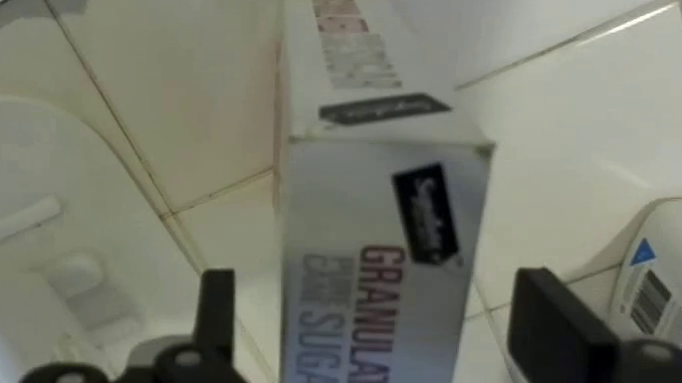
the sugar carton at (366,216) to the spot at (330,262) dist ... 0.012m
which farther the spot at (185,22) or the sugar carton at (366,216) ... The spot at (185,22)
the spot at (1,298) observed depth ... 0.303m
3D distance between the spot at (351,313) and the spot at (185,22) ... 0.185m
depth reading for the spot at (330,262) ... 0.140m
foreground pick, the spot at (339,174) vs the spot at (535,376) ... The spot at (339,174)
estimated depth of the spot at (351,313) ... 0.145m
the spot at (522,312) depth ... 0.167m
